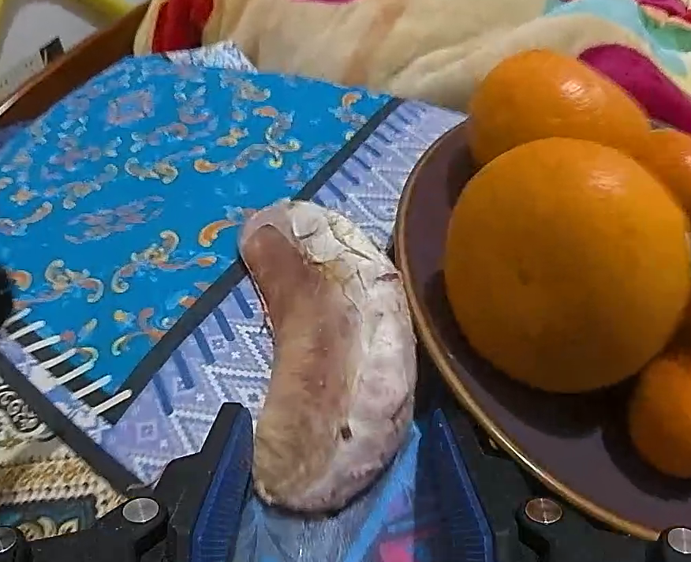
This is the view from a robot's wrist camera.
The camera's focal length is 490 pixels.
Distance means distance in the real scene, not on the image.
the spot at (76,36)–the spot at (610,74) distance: 50.4 in
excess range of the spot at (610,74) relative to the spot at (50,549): 9.0 in
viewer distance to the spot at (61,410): 5.2 in
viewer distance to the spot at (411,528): 4.3 in
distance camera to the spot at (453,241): 4.7 in
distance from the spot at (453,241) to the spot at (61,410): 5.0 in
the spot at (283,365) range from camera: 5.1 in
